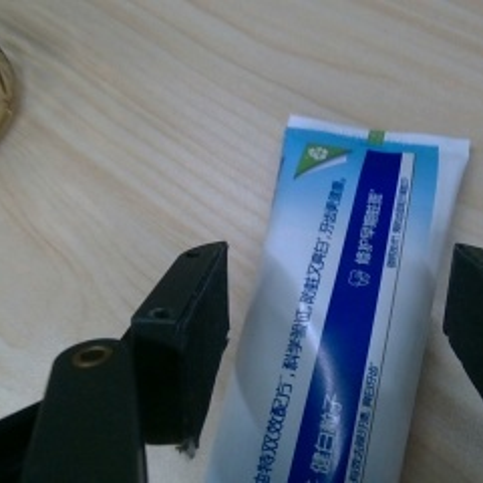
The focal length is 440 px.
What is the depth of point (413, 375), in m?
0.113
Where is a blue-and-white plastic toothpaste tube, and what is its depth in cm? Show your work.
Pixel: (318, 407)
Opposite edges: (256, 293), (428, 330)
Size in the image = √((428 - 256)² + (330 - 293)²) = 176 px
True size ≈ 4.8 cm
Depth = focal length · true size / size in the image = 440 · 4.8 / 176 = 12.0 cm
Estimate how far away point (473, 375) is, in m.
0.086
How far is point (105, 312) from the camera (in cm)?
13.3
